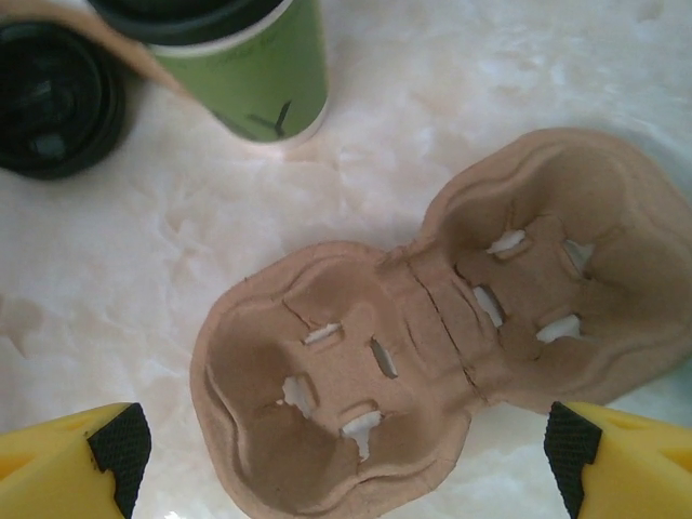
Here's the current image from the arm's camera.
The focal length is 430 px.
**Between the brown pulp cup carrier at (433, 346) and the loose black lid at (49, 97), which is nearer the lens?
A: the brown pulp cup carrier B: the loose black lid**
A: the brown pulp cup carrier

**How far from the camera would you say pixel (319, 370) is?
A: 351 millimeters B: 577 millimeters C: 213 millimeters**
C: 213 millimeters

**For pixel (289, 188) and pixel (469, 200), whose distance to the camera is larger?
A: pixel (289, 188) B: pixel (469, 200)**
A: pixel (289, 188)

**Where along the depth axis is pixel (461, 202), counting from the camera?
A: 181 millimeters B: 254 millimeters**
A: 181 millimeters

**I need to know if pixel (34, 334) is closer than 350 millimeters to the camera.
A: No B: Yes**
B: Yes

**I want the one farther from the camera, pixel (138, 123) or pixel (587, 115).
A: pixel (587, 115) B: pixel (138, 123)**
B: pixel (138, 123)

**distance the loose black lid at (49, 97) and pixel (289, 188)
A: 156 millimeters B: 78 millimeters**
A: 156 millimeters

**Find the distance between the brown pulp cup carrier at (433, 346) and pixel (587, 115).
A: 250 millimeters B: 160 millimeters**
B: 160 millimeters

